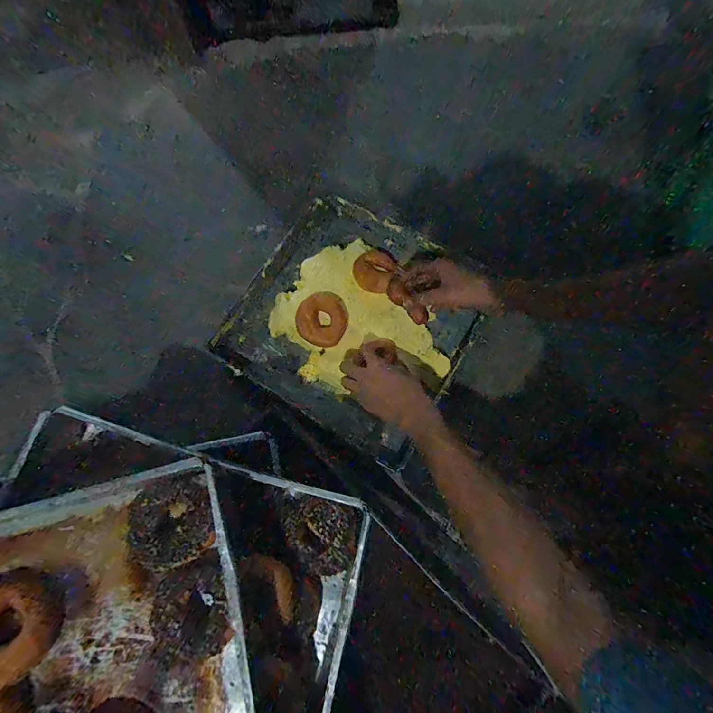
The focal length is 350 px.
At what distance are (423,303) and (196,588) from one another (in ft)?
1.399

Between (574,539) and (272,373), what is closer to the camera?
(574,539)

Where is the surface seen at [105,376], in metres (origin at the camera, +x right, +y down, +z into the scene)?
(-0.350, 0.026, 0.490)

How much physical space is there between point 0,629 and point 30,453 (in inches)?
6.28

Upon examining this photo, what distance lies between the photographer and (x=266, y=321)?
0.661m

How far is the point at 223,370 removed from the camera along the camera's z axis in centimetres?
58.7

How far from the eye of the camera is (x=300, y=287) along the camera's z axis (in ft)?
2.126

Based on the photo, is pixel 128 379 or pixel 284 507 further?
pixel 128 379

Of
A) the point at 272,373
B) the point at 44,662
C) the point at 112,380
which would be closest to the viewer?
the point at 44,662

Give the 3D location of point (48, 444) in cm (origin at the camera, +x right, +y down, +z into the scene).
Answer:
(-34.2, 9.6, 38.9)

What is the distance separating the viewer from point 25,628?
1.105ft

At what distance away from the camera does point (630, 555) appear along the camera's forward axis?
37.3 centimetres

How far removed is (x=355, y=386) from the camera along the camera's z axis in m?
0.546

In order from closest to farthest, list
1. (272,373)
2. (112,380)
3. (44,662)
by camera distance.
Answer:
(44,662) → (112,380) → (272,373)

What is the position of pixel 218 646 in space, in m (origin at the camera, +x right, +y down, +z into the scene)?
(-0.131, 0.274, 0.335)

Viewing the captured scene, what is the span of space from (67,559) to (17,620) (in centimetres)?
5.7

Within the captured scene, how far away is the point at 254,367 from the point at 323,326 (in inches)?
5.86

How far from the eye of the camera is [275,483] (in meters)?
0.387

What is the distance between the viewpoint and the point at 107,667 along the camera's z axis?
339mm

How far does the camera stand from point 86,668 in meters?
0.337

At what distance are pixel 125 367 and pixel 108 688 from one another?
1.191 feet

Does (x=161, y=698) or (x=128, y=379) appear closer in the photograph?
(x=161, y=698)

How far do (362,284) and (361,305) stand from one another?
40 mm
